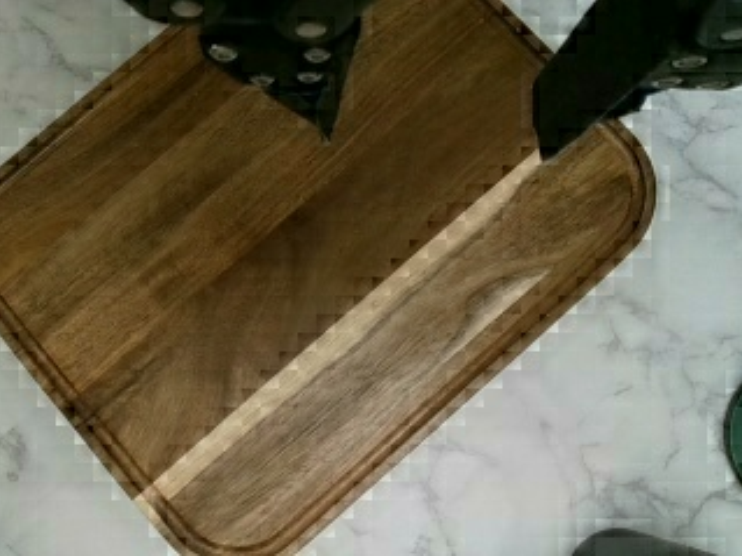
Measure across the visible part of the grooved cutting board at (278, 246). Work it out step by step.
True size ≈ 39.1 cm
Endpoints: (74, 422), (528, 33)
Size in the image = √((528 - 74)² + (422 - 33)²) = 598 px
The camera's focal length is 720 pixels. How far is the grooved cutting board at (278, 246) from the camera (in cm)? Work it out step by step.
Depth = focal length × true size / size in the image = 720 × 39.1 / 598 = 47.1 cm
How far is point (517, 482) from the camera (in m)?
0.453
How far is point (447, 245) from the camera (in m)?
0.459
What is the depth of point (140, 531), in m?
0.453
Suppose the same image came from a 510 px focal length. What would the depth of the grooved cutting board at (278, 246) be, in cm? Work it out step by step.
Depth = focal length × true size / size in the image = 510 × 39.1 / 598 = 33.3 cm
